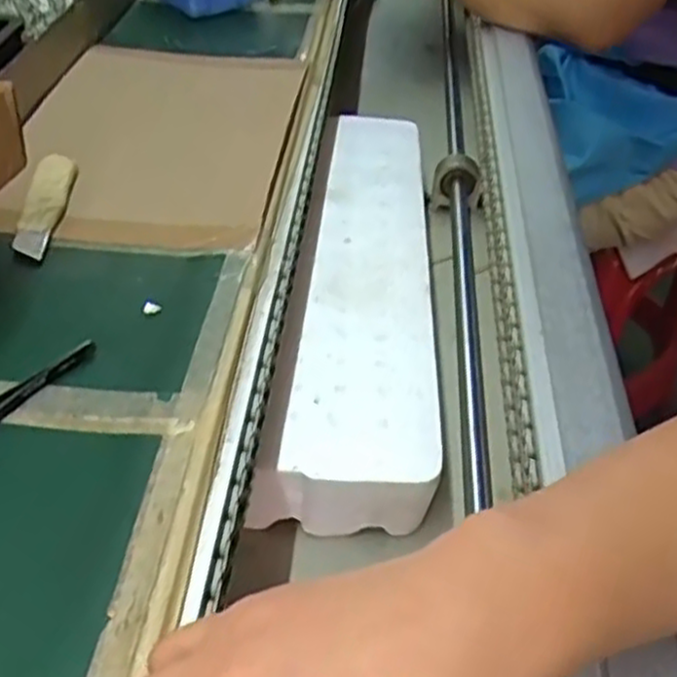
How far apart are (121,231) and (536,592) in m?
0.35

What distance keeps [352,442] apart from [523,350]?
10.8 cm

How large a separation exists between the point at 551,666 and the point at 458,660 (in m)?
0.03

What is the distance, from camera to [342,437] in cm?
42.6

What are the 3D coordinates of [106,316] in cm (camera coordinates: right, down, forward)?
(-12.4, -1.2, 40.7)

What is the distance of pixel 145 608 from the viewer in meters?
0.28

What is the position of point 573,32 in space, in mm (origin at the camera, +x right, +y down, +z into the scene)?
(310, -403, 989)

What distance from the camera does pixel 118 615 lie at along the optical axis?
0.907ft

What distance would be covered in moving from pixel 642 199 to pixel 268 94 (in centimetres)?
52.3

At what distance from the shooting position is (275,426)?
0.42 meters

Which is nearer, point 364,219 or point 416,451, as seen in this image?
point 416,451

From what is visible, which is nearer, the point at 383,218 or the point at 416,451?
the point at 416,451

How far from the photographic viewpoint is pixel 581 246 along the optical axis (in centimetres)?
46.5

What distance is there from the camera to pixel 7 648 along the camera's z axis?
10.51 inches

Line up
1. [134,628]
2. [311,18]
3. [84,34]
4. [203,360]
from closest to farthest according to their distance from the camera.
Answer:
[134,628] → [203,360] → [84,34] → [311,18]

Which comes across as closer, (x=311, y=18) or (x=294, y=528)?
(x=294, y=528)

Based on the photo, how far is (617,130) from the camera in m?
0.84

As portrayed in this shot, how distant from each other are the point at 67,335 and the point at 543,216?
305mm

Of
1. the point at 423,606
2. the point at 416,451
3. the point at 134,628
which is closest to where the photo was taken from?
the point at 423,606

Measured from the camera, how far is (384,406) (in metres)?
0.44

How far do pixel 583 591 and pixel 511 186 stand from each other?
0.36 m

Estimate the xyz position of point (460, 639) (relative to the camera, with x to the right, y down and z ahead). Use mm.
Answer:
(32, 80, 198)

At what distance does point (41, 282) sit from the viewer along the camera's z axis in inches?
16.86
